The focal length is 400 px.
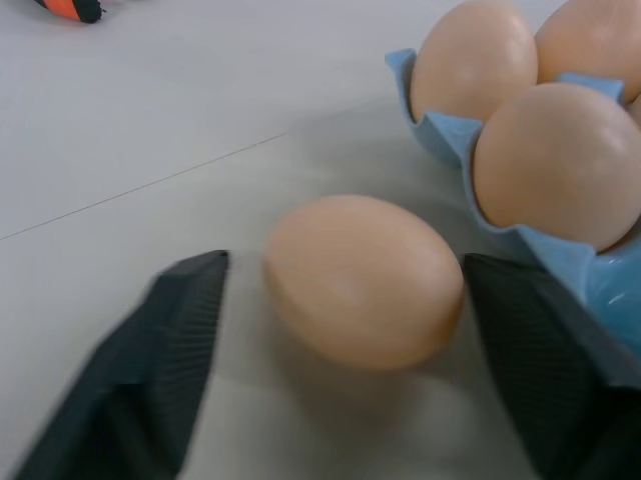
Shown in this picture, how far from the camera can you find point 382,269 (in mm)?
83

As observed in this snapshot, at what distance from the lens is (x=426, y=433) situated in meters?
0.091

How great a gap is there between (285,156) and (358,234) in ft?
0.256

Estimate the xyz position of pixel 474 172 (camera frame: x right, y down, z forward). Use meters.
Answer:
(0.043, -0.018, 0.107)

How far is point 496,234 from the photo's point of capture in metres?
0.100

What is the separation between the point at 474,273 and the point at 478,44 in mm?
72

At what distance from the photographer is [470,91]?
119 mm

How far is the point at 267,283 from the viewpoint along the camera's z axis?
9.7 cm

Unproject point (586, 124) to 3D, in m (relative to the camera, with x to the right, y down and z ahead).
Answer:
(0.063, -0.027, 0.091)

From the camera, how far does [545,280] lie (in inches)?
3.16

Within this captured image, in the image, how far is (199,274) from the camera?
8.4 cm

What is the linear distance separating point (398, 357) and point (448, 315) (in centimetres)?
1.4

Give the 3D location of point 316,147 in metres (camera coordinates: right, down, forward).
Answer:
(0.000, -0.037, 0.159)

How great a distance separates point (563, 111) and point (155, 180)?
13.2cm

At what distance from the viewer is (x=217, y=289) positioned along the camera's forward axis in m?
0.093

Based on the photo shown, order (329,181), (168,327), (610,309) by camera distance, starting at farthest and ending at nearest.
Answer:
1. (329,181)
2. (610,309)
3. (168,327)

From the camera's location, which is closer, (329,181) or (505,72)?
(505,72)

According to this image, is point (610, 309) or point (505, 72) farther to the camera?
point (505, 72)

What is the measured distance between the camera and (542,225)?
93mm

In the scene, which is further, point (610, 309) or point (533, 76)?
point (533, 76)

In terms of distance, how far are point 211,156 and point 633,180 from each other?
134mm

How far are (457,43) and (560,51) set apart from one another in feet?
0.107

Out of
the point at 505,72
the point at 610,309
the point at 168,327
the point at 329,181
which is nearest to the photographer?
the point at 168,327
